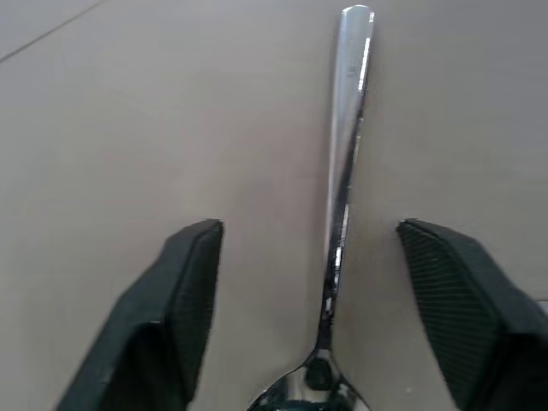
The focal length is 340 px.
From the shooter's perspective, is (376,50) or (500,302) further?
(376,50)

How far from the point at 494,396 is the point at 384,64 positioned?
0.09 m

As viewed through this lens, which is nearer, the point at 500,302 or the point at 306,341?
the point at 500,302

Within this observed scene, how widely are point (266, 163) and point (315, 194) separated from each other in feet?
0.06

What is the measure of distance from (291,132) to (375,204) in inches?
1.37

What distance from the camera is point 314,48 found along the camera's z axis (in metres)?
0.11

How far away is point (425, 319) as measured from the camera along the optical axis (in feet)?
0.28

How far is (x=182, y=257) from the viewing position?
72mm

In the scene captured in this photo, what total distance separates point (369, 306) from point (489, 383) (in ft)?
0.12

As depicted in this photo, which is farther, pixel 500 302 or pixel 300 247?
pixel 300 247

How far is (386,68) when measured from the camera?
107 mm

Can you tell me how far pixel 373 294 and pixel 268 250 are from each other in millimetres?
33

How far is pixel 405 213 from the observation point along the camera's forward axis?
100mm

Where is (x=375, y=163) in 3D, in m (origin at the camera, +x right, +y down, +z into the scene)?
(0.030, -0.013, 0.103)

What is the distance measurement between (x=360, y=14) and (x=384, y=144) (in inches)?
1.67

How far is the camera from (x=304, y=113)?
0.11 meters

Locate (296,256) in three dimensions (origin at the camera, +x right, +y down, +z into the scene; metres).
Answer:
(0.006, 0.015, 0.103)

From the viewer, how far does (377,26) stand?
108 mm

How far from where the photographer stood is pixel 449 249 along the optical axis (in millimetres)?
76

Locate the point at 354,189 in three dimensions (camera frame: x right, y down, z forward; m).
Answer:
(0.024, -0.005, 0.103)

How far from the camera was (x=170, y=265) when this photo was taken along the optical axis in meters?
0.07
